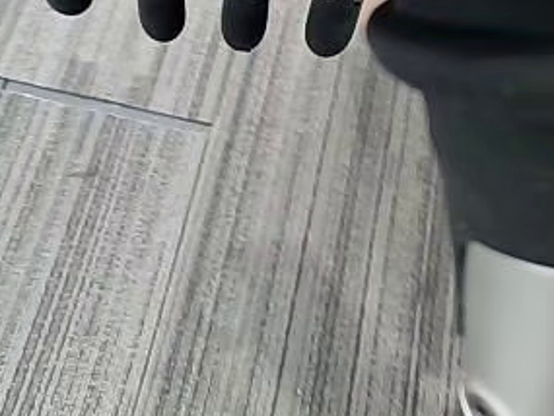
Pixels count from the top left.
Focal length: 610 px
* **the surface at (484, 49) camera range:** 6.1 cm
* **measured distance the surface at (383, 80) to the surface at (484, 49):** 62.5 cm
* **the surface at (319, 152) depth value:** 62.8 cm
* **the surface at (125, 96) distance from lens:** 62.8 cm
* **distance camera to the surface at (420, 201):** 62.0 cm
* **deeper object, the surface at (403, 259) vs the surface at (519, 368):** the surface at (403, 259)
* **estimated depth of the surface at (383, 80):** 66.6 cm
